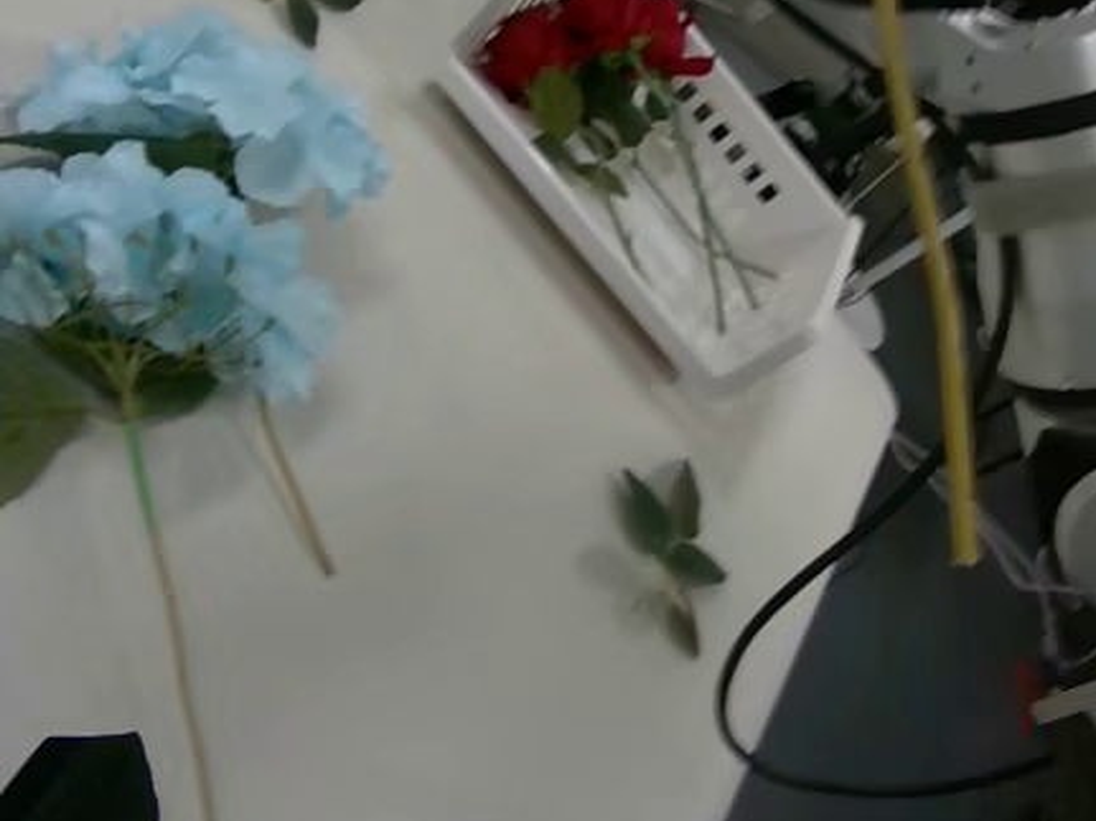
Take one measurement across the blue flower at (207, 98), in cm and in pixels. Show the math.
Physical size ≈ 16.5 cm
Endpoints: (53, 53), (382, 150)
Size in pixels = √((382 − 53)² + (150 − 53)²) = 343 px
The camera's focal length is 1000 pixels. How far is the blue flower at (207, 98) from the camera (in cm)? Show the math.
Depth = focal length × physical size ÷ size in pixels = 1000 × 16.5 ÷ 343 = 48.1 cm
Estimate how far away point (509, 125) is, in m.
0.747
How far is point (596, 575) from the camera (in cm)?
60.7
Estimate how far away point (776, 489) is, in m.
0.814
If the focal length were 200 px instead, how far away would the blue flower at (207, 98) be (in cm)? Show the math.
Depth = focal length × physical size ÷ size in pixels = 200 × 16.5 ÷ 343 = 9.6 cm
